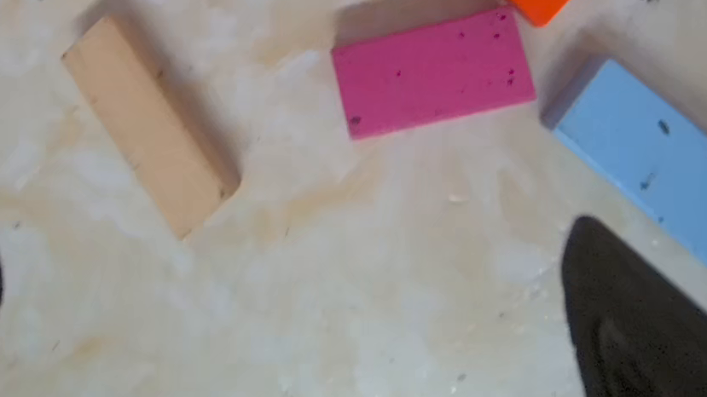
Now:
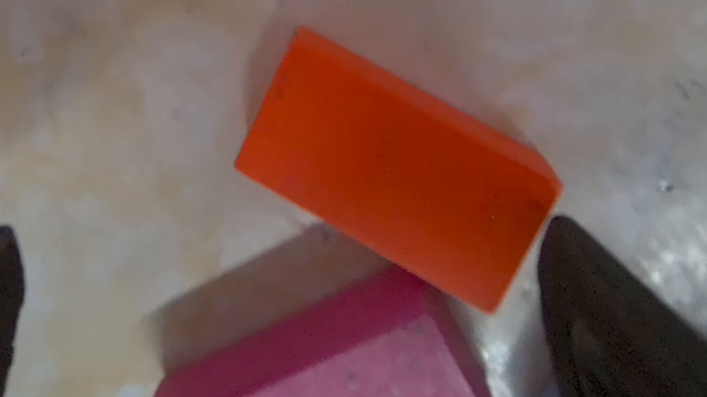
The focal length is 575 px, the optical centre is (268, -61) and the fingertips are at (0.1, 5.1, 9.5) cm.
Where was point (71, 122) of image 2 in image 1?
out of view
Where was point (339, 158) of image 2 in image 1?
out of view
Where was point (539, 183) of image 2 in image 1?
out of view
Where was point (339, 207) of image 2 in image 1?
out of view
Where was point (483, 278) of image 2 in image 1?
[547, 1]
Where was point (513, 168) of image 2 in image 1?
out of view
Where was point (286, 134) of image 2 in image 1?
out of view
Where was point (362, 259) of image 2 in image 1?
[471, 0]
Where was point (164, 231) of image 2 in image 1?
out of view
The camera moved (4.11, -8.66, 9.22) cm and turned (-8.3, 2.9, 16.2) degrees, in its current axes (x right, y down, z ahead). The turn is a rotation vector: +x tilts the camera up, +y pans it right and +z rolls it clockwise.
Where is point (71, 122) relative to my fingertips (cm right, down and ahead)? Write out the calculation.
Match in image 1: out of view, so can't triangulate
Estimated depth ≈ 12.2 cm
Right of the camera ≈ -4.2 cm
Down from the camera ≈ 3.6 cm
From the fingertips = (right, down, depth) − fingertips = (-4.2, 3.6, 12.2) − (0.1, 5.1, 9.5) = (-4.3, -1.5, 2.7) cm
Between the fingers? no
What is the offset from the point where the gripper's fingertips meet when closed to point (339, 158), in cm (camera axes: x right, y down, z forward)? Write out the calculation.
Match in image 1: out of view, so can't triangulate
Estimated depth ≈ 10.2 cm
Right of the camera ≈ 1.3 cm
Down from the camera ≈ 3.6 cm
From the fingertips = (right, down, depth) − fingertips = (1.3, 3.6, 10.2) − (0.1, 5.1, 9.5) = (1.2, -1.5, 0.7) cm
Between the fingers? maybe
